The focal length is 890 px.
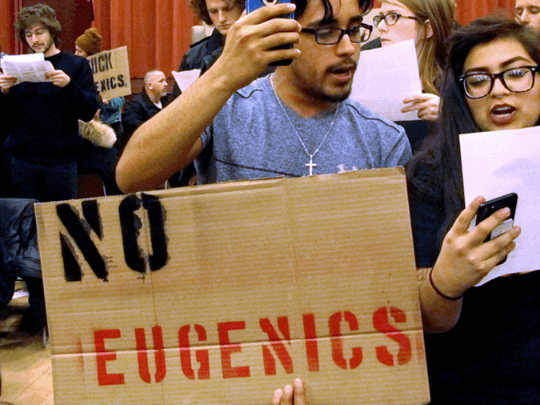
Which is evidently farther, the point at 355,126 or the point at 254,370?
the point at 355,126

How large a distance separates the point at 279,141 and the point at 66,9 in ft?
19.1

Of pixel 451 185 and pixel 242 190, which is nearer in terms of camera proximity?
pixel 242 190

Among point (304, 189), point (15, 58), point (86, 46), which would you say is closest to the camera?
point (304, 189)

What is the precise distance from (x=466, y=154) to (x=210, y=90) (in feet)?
1.25

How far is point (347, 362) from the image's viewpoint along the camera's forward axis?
4.13 ft

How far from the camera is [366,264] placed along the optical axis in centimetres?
125

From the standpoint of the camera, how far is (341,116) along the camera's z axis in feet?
5.12

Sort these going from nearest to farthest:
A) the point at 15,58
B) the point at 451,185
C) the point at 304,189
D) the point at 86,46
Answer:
1. the point at 304,189
2. the point at 451,185
3. the point at 15,58
4. the point at 86,46

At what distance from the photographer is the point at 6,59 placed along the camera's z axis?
4545mm

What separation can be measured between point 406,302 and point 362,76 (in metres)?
1.17

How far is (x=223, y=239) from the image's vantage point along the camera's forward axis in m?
1.25

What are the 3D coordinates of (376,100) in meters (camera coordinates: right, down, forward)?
(0.28, -0.26, 2.31)

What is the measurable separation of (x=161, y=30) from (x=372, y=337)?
7.95 m

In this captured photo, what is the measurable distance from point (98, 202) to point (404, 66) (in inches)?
47.2

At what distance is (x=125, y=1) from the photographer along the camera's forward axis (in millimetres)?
8882

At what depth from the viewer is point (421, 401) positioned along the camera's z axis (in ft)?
4.12

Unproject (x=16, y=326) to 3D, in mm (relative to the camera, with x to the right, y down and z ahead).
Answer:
(-1323, 649, 4617)

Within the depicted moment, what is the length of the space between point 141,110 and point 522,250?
17.3 feet

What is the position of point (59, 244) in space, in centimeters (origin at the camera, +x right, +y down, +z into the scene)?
(-30, 6, 127)

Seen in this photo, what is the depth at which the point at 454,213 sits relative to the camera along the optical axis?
1440mm

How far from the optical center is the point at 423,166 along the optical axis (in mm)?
1523
